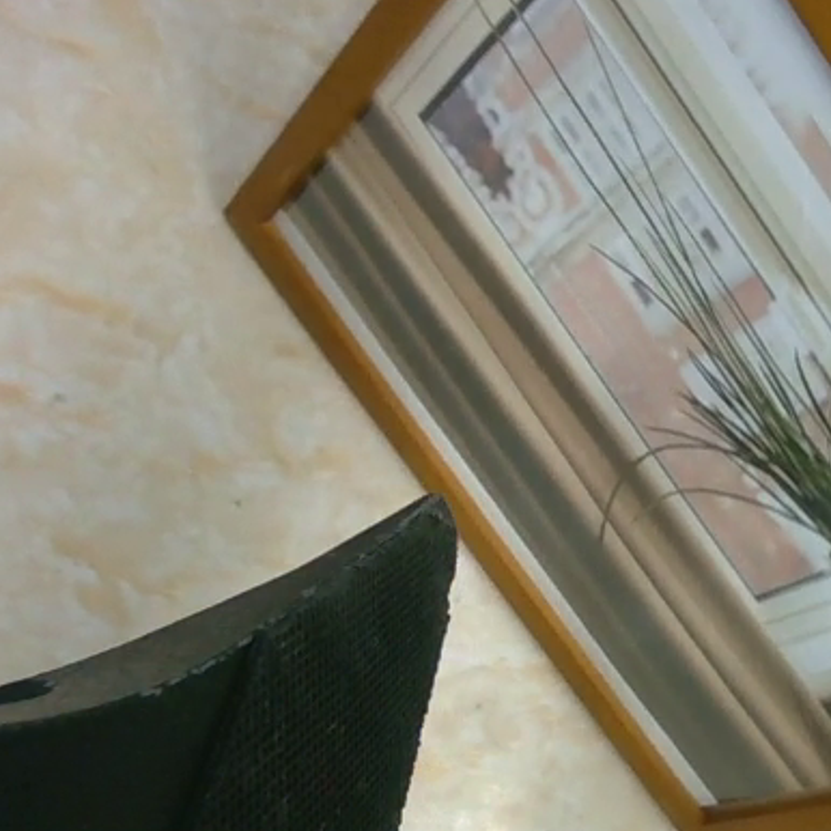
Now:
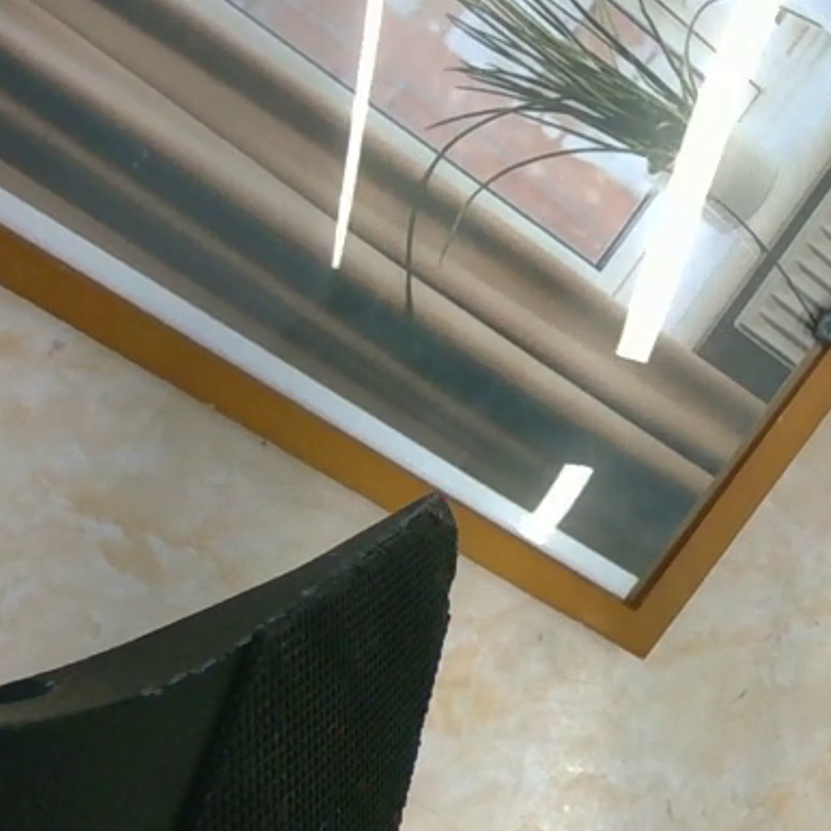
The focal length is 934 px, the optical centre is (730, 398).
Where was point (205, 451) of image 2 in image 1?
[183, 505]
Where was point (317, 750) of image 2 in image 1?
on the gripper
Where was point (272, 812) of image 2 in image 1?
on the gripper
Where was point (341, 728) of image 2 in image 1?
on the gripper
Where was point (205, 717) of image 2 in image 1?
on the gripper
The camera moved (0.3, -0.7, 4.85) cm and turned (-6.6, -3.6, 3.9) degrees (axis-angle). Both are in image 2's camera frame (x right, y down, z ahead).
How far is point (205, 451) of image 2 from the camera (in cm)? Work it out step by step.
Same point in image 1: (183, 505)
Lens distortion: small
Corrected for the turn = (183, 505) rotated by (6.6, 3.6, -3.9) degrees = (268, 429)
Shift in x = 268 − 205 = 63 px
Pixels from centre = 268 − 730 = -462 px
Depth = (focal length × move right − pixels from centre × move ahead) ÷ shift = (934 × 0.3 − (-462) × 4.85) ÷ 63 = (280.2 − (-2240.7)) ÷ 63 = 2520.9 ÷ 63 = 40.0 cm
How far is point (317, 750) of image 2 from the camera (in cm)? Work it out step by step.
Same point in image 1: it moves with the camera, so can't triangulate
Estimated depth ≈ 9.6 cm
